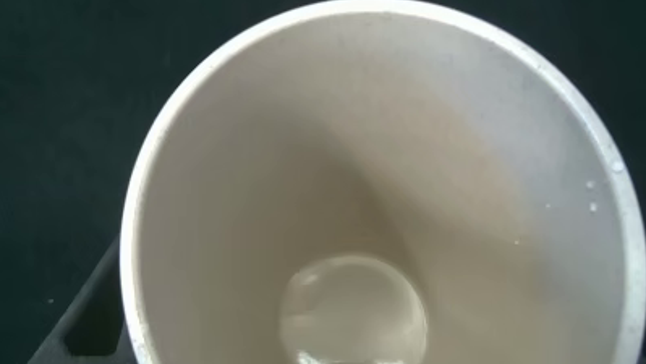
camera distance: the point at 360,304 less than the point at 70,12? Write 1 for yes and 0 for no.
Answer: 1
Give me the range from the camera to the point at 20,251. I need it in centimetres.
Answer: 20.4
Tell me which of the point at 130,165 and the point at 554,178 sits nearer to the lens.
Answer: point at 554,178
